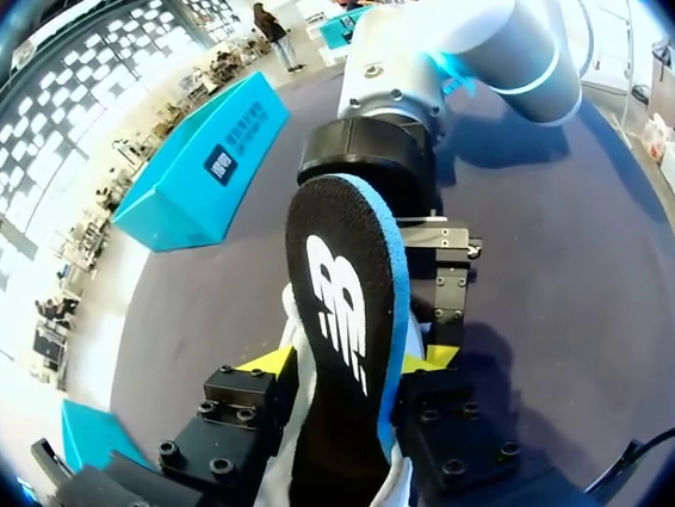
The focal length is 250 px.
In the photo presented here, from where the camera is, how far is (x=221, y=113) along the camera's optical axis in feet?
1.149

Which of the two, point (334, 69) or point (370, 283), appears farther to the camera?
point (334, 69)

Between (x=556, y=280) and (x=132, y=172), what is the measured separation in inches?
342.06

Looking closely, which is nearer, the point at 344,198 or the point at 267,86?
the point at 344,198

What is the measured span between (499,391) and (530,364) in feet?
0.105

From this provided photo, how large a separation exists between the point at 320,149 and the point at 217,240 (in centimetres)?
30.7

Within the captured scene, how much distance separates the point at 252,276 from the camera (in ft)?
0.993

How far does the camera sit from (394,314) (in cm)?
6.2

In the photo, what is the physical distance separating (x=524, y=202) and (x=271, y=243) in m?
0.299

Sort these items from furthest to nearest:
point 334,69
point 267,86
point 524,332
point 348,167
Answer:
point 334,69
point 267,86
point 524,332
point 348,167

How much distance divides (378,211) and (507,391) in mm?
177

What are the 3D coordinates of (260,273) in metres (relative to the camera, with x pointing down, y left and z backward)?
(0.025, 0.094, -0.298)

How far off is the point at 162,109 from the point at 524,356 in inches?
359.38

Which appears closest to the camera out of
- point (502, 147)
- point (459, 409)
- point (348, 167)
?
point (459, 409)

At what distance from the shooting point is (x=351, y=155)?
0.108 m

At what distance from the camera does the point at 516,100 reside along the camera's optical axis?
15.8 cm

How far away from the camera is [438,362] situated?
0.134m

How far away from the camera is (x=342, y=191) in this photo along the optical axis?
0.237 feet

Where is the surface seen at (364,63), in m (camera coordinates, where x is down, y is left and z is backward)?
(-0.159, -0.022, -0.167)

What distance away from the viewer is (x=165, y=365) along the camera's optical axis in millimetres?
294

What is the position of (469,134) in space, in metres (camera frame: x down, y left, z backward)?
(-0.157, -0.173, -0.273)

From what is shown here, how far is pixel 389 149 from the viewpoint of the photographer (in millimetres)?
109

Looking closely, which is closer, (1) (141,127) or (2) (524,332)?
(2) (524,332)
